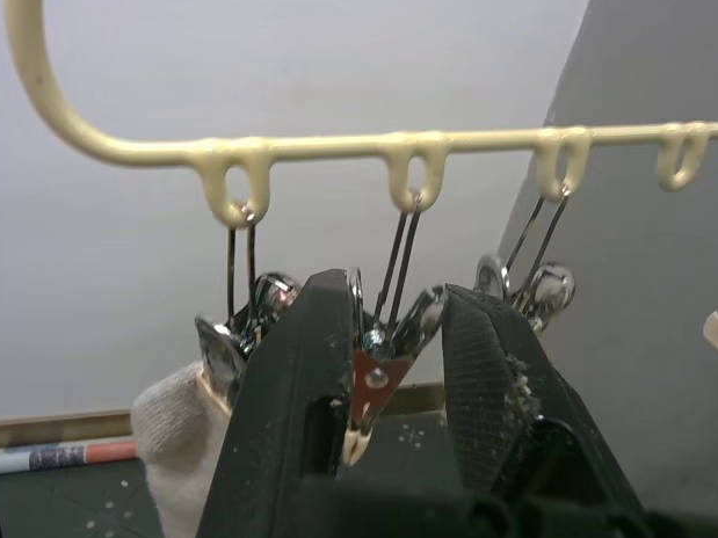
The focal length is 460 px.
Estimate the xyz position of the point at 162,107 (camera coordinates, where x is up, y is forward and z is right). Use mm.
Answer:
(212, 596, -257)

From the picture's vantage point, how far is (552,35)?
2.301 ft

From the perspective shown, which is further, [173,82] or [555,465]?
[173,82]

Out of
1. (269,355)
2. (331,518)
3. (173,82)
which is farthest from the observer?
(173,82)

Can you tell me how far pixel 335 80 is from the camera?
2.097 feet

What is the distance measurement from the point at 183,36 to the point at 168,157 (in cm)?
54.3

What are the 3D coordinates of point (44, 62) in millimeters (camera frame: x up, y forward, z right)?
(45, 98, -68)

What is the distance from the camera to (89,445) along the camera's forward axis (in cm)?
76.0

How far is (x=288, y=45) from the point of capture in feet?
1.972

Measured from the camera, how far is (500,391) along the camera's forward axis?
69 mm

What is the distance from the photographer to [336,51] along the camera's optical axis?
621 mm

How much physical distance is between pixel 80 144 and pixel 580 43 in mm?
791

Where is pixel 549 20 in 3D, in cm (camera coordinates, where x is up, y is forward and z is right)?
(37.9, 68.7, 29.0)

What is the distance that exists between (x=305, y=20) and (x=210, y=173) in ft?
1.894

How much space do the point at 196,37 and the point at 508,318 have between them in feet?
2.021

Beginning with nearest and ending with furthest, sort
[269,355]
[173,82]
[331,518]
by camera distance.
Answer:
[331,518], [269,355], [173,82]

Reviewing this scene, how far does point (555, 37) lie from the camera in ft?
2.309

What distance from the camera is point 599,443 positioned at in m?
0.062

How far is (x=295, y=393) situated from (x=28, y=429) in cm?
91.8

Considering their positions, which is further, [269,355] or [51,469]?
[51,469]

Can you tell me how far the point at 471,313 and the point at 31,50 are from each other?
0.106 metres

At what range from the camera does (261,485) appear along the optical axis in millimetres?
56

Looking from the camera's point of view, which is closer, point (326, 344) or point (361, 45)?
point (326, 344)
